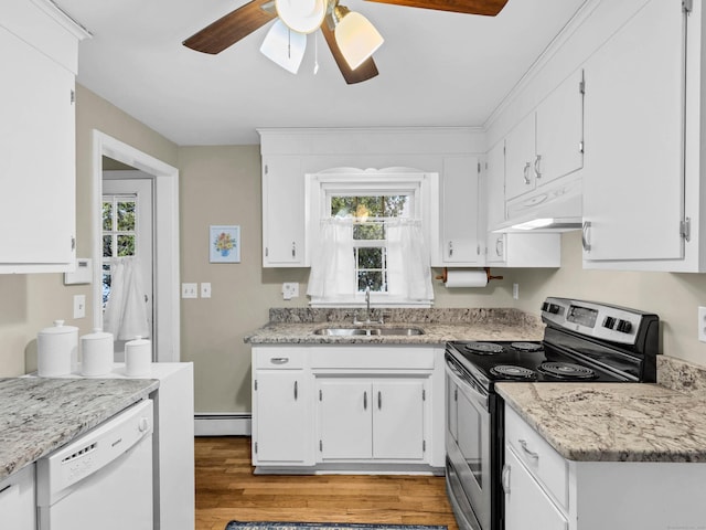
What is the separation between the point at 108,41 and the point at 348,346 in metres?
1.98

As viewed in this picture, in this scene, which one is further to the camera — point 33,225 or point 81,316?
point 81,316

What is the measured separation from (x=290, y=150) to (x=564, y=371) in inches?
88.8

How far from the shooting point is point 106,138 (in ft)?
8.11

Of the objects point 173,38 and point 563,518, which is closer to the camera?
point 563,518

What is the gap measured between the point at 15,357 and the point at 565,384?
2.25 metres

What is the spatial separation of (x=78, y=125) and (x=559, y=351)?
2.78 metres

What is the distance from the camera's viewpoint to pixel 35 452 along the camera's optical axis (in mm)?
1083

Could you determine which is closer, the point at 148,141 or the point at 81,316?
the point at 81,316

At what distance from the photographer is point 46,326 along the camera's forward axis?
2020 mm

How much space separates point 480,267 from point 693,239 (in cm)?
215

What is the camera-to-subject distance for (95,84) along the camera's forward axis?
2.27 metres

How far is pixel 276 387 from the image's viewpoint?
269 cm

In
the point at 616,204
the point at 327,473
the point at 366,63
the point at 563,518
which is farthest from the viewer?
the point at 327,473

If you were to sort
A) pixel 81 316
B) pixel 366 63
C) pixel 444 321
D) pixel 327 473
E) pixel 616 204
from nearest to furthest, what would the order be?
pixel 616 204
pixel 366 63
pixel 81 316
pixel 327 473
pixel 444 321

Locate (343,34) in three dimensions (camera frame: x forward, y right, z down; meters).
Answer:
(1.45, -0.03, -0.79)

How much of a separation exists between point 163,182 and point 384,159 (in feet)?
5.68

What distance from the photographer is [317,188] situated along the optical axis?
10.6 ft

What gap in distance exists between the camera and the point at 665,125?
1183 millimetres

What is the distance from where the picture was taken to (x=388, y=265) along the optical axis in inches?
131

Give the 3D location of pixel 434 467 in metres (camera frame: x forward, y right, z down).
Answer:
(2.67, 0.51, 1.27)

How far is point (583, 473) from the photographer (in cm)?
108

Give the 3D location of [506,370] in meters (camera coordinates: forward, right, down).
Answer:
(1.79, 0.65, 0.44)
